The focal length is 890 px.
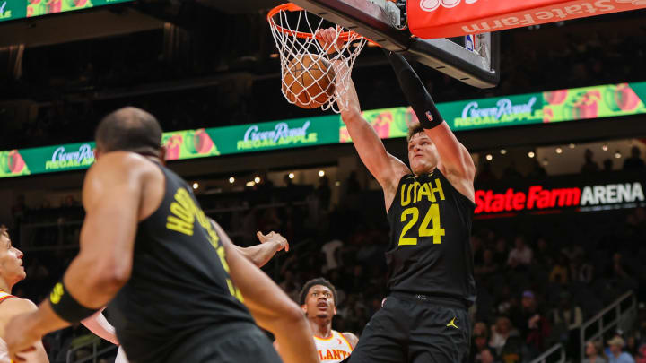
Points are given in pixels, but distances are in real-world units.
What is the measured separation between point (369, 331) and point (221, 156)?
1424 cm

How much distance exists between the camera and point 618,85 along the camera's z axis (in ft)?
50.3

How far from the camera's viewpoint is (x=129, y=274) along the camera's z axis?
94.6 inches

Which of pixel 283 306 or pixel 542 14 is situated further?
pixel 542 14

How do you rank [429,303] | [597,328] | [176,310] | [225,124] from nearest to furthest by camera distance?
[176,310], [429,303], [597,328], [225,124]

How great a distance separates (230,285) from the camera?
264 centimetres

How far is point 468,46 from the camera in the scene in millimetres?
5742

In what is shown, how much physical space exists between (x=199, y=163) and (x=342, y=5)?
19.3m

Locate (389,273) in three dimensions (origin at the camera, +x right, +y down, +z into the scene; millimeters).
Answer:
(385, 532, 5133)

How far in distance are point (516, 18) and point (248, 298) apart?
9.92ft

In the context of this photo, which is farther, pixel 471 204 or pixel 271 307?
pixel 471 204

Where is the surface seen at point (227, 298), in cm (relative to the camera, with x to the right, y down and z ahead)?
(-28, 34, 259)

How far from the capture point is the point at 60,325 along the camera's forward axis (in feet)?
8.23

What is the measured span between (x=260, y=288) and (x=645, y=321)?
11.5 m

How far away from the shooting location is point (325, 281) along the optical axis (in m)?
7.71

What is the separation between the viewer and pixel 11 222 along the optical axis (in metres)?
23.5

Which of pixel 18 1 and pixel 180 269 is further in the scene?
pixel 18 1

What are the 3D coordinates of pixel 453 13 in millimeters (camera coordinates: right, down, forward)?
(767, -986, 5238)

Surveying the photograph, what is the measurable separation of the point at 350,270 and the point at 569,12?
497 inches

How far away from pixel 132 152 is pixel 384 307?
2.42 meters

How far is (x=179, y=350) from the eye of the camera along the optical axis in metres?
2.52

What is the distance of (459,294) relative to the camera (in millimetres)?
4645

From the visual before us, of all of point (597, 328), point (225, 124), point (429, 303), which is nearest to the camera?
point (429, 303)
